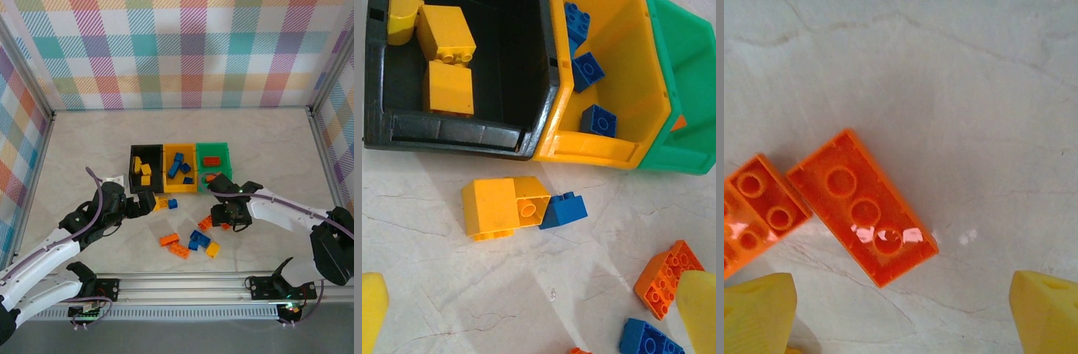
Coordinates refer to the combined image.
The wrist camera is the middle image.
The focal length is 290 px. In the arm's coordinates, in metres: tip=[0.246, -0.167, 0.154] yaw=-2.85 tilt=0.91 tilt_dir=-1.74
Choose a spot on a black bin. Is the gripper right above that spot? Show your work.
Black bin: pixel (460, 133)
Spot straight below the gripper: (433, 282)
Error right in the image ~ -0.002 m
Error up in the image ~ 0.099 m
Image right, in the arm's axes = (cos(yaw), sin(yaw)) = (cos(-2.85), sin(-2.85)) = (-0.958, -0.287)
Image up, in the arm's axes = (-sin(yaw), cos(yaw)) = (0.287, -0.958)
Move = error right * image right + error up * image up = -0.002 * (-0.958, -0.287) + 0.099 * (0.287, -0.958) = (0.030, -0.094) m
New position = tip + move = (0.246, -0.167) + (0.030, -0.094) = (0.276, -0.261) m
Length of the move = sqrt(0.030**2 + (-0.094)**2) = 0.099 m
Lined up (within 0.02 m)? 0.099 >= 0.02, so no
